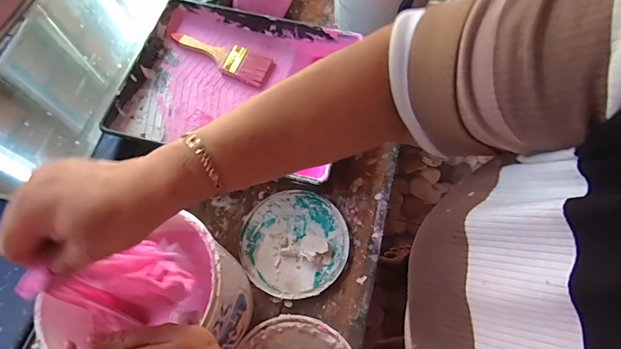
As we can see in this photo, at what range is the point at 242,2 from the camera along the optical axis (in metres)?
0.692

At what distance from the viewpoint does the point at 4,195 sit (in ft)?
1.799

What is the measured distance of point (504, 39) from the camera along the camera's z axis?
0.700ft

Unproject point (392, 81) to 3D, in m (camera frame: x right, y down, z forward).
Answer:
(0.061, -0.069, 0.275)

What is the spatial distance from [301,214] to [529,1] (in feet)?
1.323

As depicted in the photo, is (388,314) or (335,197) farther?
(388,314)

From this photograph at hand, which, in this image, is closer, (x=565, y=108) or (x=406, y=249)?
(x=565, y=108)

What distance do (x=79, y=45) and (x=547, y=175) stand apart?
1042 millimetres

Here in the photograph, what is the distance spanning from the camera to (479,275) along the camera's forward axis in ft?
0.803

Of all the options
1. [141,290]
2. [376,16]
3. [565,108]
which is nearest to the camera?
[565,108]

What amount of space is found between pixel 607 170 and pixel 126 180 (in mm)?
275

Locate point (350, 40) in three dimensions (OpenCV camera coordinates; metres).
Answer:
(0.066, -0.222, 0.613)

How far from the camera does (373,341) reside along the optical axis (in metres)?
1.052

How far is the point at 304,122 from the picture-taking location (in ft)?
0.901

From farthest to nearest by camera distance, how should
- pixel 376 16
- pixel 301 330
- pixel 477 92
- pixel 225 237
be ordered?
1. pixel 376 16
2. pixel 225 237
3. pixel 301 330
4. pixel 477 92

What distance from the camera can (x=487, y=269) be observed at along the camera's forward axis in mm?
240

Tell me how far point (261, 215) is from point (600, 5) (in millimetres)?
458

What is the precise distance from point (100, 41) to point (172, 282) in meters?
0.824

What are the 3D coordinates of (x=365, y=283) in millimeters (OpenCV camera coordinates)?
(77, 153, 519)

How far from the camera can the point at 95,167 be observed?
0.836 ft

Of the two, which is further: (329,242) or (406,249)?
(406,249)

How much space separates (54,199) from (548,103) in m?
0.294

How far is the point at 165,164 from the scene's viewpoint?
9.86 inches
